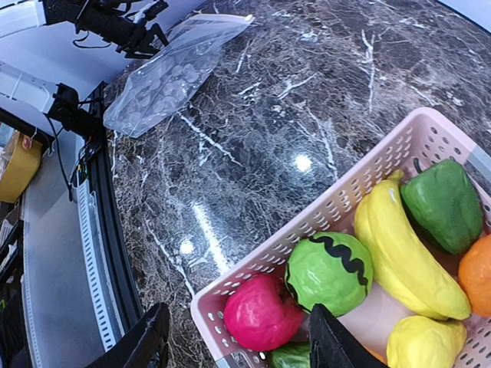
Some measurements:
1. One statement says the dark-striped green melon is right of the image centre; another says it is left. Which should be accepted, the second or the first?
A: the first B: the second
A
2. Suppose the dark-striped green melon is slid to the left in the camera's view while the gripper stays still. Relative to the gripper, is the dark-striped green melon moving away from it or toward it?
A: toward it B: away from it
A
